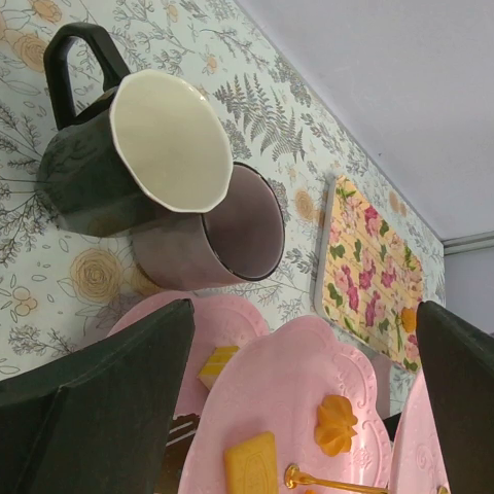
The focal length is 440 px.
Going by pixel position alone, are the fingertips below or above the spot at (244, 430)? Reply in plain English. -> In the frame, the fingertips are above the spot at (244, 430).
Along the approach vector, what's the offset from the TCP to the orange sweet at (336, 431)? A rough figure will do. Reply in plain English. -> Estimated 2 centimetres.
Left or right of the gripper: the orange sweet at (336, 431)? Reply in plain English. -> The orange sweet at (336, 431)? right.
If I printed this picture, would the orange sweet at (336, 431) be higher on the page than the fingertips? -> No.
